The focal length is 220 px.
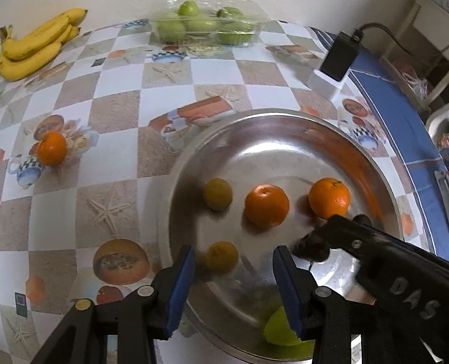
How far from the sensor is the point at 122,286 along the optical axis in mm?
152

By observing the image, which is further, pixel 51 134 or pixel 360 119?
pixel 360 119

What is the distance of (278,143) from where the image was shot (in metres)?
0.22

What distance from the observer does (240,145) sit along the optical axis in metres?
0.21

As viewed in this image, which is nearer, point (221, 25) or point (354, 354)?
point (354, 354)

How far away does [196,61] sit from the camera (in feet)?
0.92

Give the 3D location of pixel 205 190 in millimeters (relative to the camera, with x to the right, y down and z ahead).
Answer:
(-16, 7, 180)

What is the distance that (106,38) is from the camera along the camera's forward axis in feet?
1.00

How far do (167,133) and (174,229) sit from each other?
4.37 inches

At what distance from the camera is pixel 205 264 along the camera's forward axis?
167 millimetres

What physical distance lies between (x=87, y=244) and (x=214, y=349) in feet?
0.47

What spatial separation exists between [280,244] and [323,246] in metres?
0.04

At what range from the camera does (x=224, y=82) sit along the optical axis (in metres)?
0.27

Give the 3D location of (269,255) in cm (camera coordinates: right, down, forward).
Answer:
(3.8, 6.3, 18.0)

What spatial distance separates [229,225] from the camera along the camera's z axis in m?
0.19

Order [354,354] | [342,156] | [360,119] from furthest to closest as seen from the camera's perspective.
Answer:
[360,119] > [342,156] > [354,354]

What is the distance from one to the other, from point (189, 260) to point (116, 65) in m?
0.30

